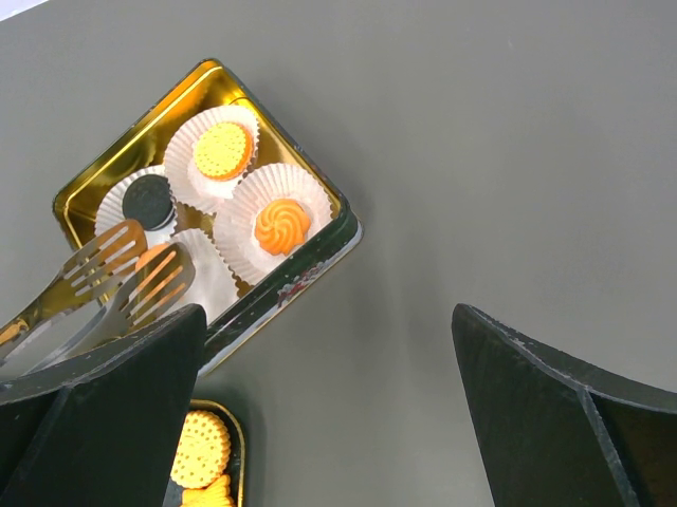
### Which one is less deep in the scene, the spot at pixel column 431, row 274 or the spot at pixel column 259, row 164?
The spot at pixel column 431, row 274.

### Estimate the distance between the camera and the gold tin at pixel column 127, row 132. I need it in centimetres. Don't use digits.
Thirty-one centimetres.

